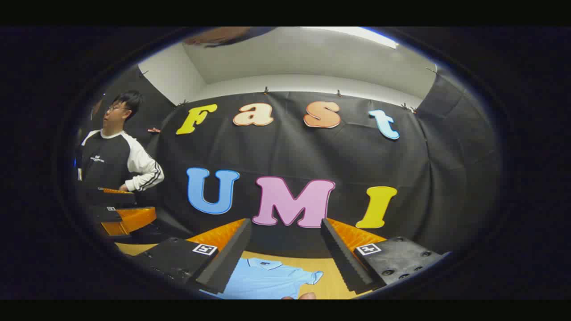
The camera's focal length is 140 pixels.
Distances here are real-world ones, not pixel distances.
**Point [313, 216] from point [325, 183], distance? Tell me briefly.**
Approximately 16.3 cm.

**How much extra depth does point [218, 128] have over point [325, 183]? Tell me briefly.**
About 8.4 cm further away.

**how about point [322, 257], is it farther than 30 cm from the camera**
yes

**Tell me the distance from the camera to point [268, 153]. Tell me briefly.**
Estimated at 58.9 cm.

**Quick one: depth of point [322, 198]? Tell me briefly.**
54.0 cm from the camera.

**how far apart point [322, 257] and point [268, 153]
Tell me briefly.**
Looks like 67.0 cm.

